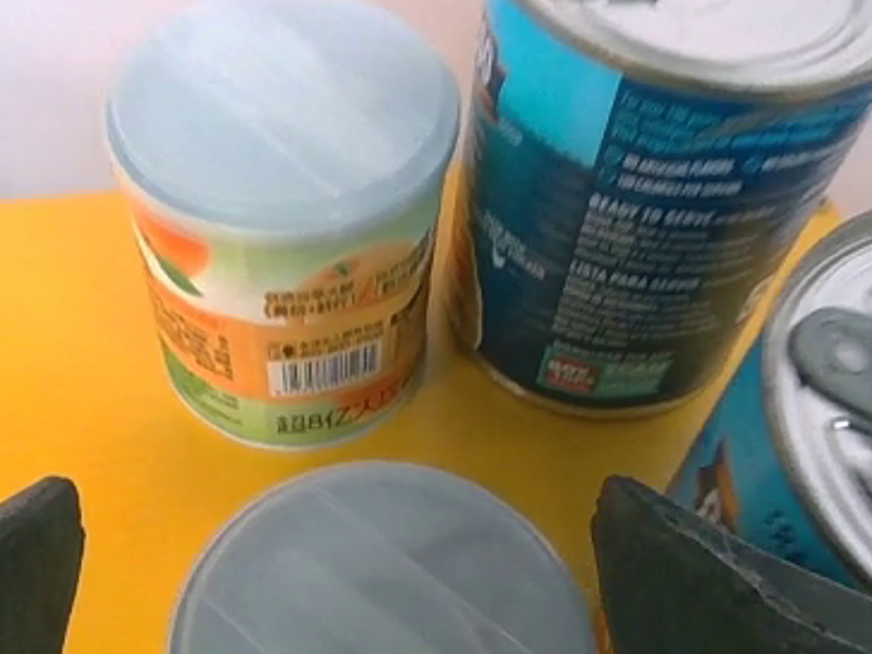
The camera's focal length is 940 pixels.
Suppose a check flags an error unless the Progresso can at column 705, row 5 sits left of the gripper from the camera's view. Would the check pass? no
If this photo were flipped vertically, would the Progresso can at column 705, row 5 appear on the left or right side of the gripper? right
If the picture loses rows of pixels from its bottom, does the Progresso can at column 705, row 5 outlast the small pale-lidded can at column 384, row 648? yes
